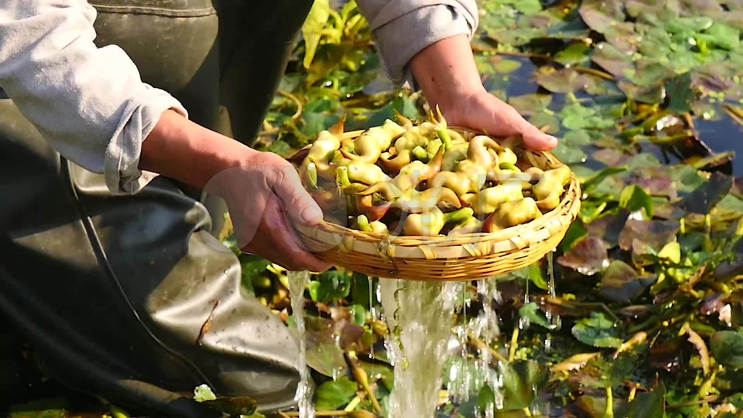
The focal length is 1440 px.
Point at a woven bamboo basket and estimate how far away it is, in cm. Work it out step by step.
Position in the image: (449, 248)
Opposite edges: (308, 248), (574, 219)
Apparent span = sqrt((574 - 308)^2 + (248 - 219)^2) = 268 px
Real span ≈ 29.4 cm
Depth = focal length * real span / apparent span = 1440 * 29.4 / 268 = 158.0 cm
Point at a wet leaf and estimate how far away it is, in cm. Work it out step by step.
Position in the image: (648, 233)
Opposite edges: (619, 237), (678, 230)
Apparent span = sqrt((678 - 619)^2 + (237 - 230)^2) = 59 px
Real span ≈ 9.0 cm
Depth = focal length * real span / apparent span = 1440 * 9.0 / 59 = 219.7 cm
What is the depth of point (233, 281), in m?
1.97
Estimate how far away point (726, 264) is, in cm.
207.7
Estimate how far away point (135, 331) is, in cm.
187.9
